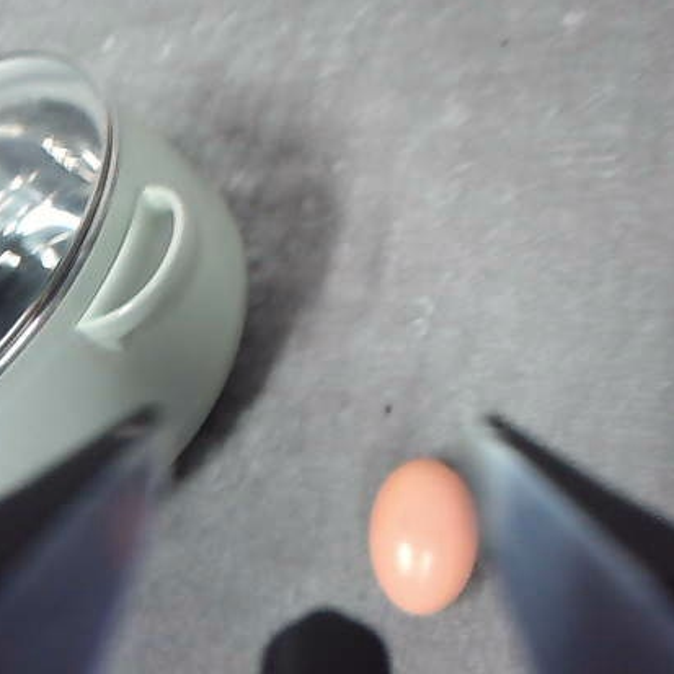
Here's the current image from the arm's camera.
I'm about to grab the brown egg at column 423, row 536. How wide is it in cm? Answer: 4.2
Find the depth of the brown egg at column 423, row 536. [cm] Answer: 28.2
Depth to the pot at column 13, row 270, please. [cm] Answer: 44.2
